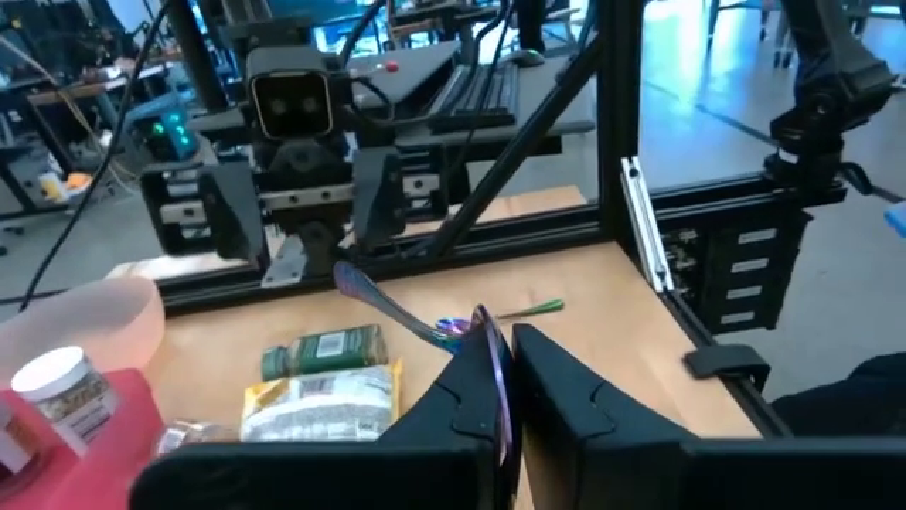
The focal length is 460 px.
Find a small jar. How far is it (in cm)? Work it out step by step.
Position in the image: (58, 383)
Edges: (37, 358), (102, 425)
Apparent span = sqrt((102 - 37)**2 + (425 - 358)**2) = 93 px
Real span ~ 7.0 cm
Depth = focal length * real span / apparent span = 460 * 7.0 / 93 = 34.6 cm
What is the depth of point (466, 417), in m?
0.064
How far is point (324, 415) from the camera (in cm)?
34.1
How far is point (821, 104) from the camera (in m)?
0.493
